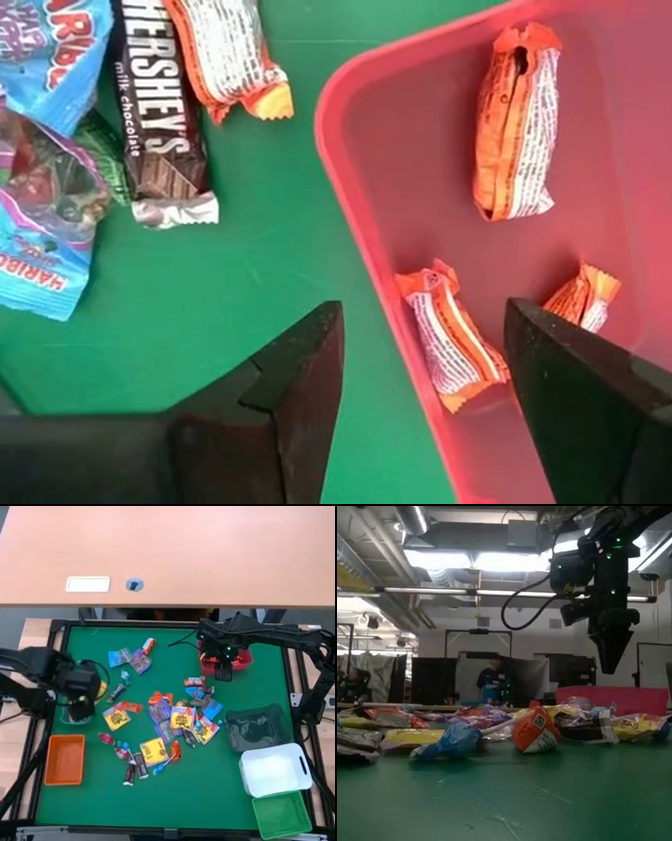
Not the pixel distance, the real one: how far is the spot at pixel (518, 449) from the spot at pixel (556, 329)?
about 18.1 cm
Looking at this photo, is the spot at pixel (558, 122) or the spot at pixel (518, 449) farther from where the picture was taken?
the spot at pixel (518, 449)
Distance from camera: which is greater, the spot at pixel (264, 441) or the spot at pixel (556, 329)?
the spot at pixel (556, 329)
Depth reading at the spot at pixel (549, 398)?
about 8.0 cm
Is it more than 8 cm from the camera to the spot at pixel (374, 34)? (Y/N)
Y
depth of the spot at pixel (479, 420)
about 22.3 cm
